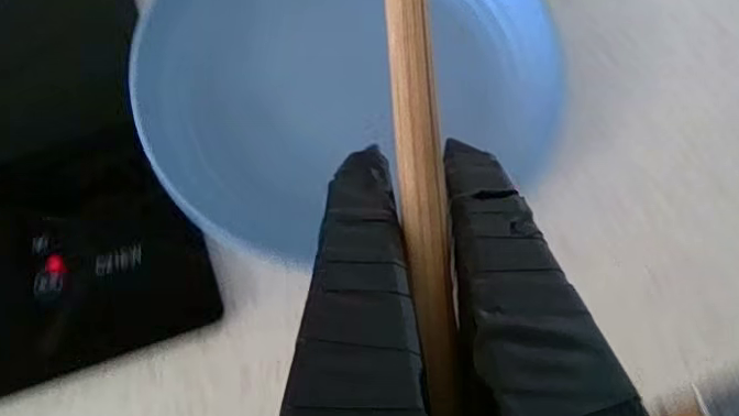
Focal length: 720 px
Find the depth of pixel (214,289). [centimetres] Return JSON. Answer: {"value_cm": 31.1}
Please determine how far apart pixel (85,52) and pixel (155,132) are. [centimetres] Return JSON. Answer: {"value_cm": 7.0}
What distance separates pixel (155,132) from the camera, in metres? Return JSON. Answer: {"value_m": 0.310}
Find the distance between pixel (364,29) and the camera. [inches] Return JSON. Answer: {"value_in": 14.0}
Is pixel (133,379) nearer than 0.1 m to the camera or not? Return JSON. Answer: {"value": false}
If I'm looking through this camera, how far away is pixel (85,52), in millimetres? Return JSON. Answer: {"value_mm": 343}
